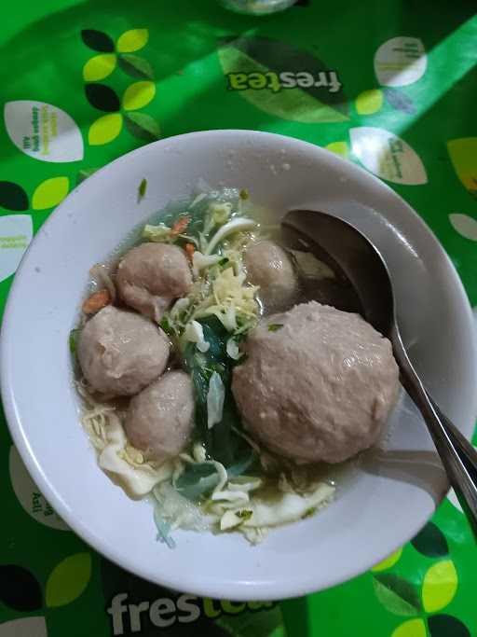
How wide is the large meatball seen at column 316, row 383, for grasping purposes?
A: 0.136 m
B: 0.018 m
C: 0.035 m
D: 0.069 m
D
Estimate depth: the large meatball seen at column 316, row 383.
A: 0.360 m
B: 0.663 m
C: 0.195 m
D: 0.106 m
A
